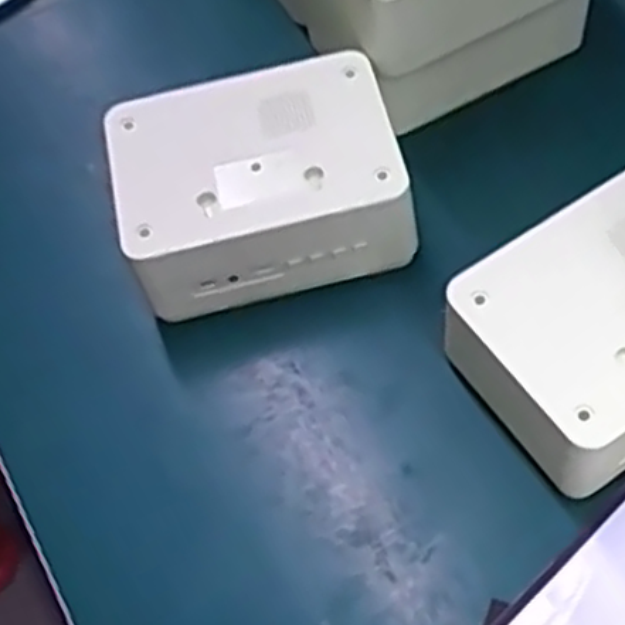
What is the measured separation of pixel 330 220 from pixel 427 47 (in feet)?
0.371

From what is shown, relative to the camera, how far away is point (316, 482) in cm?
43.2

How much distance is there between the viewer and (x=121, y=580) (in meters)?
0.432

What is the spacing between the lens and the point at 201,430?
0.470 metres

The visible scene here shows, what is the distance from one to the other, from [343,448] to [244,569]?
0.234ft

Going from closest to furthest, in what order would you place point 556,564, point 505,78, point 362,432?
point 556,564, point 362,432, point 505,78

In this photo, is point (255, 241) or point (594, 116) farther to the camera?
point (594, 116)

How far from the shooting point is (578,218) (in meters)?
0.421

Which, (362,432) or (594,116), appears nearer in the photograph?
(362,432)

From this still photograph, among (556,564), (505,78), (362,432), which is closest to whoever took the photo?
(556,564)

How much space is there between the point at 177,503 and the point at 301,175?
6.58 inches

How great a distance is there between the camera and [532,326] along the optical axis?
400 mm

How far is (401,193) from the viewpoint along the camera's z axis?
0.448 meters

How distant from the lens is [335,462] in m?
0.435

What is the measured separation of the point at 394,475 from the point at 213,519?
0.087 meters

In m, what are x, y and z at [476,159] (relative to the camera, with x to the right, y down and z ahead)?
(0.098, -0.090, 0.554)

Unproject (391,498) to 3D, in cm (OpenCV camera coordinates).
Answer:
(3.6, 8.5, 42.0)

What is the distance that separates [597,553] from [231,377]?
7.86 inches

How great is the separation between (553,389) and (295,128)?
189 millimetres

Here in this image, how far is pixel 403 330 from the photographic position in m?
0.471

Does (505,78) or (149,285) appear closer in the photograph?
(149,285)

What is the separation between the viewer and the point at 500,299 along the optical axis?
40.9 centimetres

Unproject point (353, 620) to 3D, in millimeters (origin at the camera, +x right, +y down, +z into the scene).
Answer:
(18, 133, 395)
